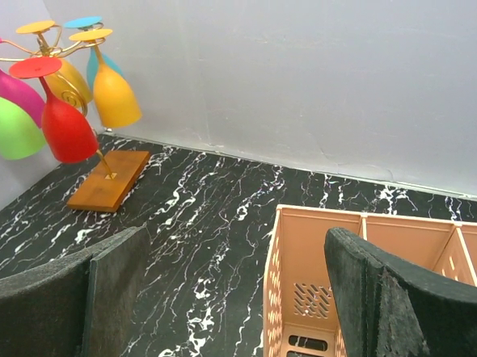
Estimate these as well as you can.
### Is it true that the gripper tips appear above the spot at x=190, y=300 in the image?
Yep.

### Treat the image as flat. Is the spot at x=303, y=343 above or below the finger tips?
Below.

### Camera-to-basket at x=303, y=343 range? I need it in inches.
18.7 inches.

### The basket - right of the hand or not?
Yep.

